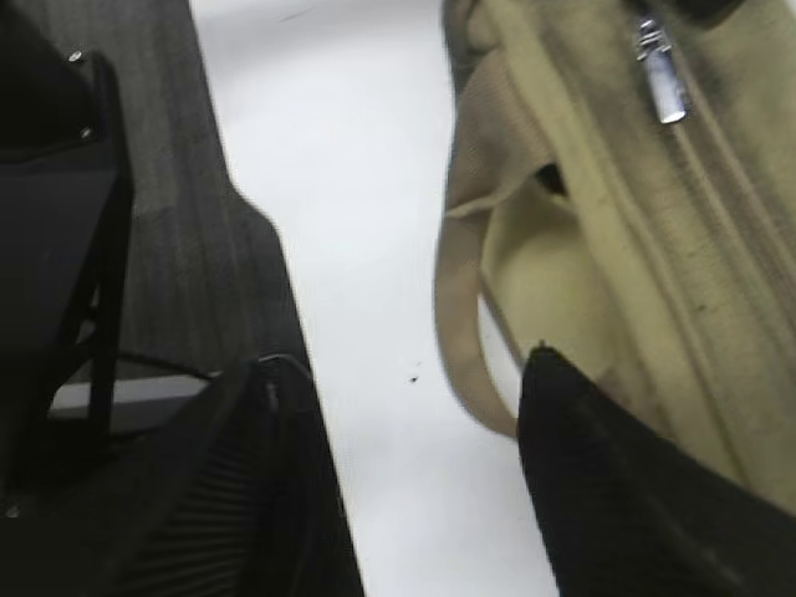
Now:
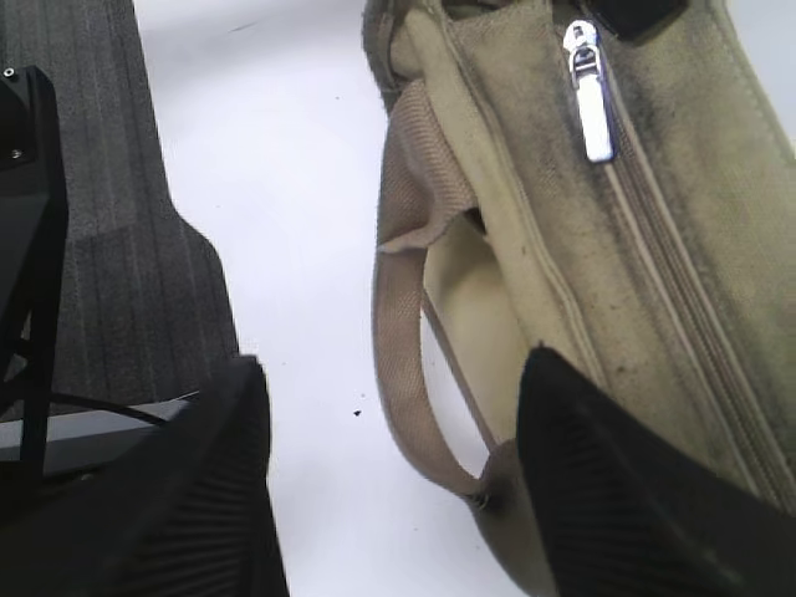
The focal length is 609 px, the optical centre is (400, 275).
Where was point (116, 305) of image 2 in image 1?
[160, 286]
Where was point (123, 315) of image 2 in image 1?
[167, 296]
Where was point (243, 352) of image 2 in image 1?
[304, 320]
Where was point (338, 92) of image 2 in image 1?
[394, 71]
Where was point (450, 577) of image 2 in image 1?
[505, 534]
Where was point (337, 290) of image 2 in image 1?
[393, 262]
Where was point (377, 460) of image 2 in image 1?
[433, 423]
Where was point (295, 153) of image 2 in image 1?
[352, 131]
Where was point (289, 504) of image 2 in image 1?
[349, 462]
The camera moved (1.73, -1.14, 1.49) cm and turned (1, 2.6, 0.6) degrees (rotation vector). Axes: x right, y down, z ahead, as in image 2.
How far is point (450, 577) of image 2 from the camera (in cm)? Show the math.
In image 1: (505, 534)
Lens distortion: small
With the camera's turn undone = (505, 534) rotated by (-1, -2.6, -0.6) degrees = (480, 544)
Disparity in y = 544 − 577 = -33 px
Pixels from centre = 544 − 275 = 269 px
Depth = (focal length × move down − pixels from centre × move ahead) ÷ disparity = (609 × (-1.14) − 269 × 1.49) ÷ (-33) = (-694.26 − 400.81) ÷ (-33) = -1095.07 ÷ (-33) = 33.2 cm
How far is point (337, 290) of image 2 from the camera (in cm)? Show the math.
In image 1: (393, 262)
Lens distortion: small
With the camera's turn undone = (393, 262) rotated by (-1, -2.6, -0.6) degrees = (365, 273)
Disparity in x = 365 − 337 = 28 px
Pixels from centre = 365 − 400 = -35 px
Depth = (focal length × move right − pixels from centre × move ahead) ÷ disparity = (609 × 1.73 − (-35) × 1.49) ÷ 28 = (1053.57 − (-52.15)) ÷ 28 = 1105.72 ÷ 28 = 39.5 cm
